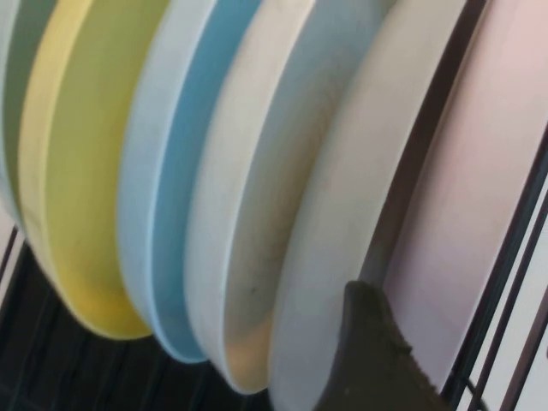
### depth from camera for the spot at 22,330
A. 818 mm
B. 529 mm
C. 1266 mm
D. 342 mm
D. 342 mm

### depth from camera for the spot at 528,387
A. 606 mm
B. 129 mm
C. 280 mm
C. 280 mm

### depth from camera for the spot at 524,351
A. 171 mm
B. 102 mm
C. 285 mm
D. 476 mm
C. 285 mm

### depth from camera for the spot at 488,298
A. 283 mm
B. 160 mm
A. 283 mm

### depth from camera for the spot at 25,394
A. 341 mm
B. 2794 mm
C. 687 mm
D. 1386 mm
A. 341 mm

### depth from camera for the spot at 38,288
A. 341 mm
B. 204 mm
A. 341 mm

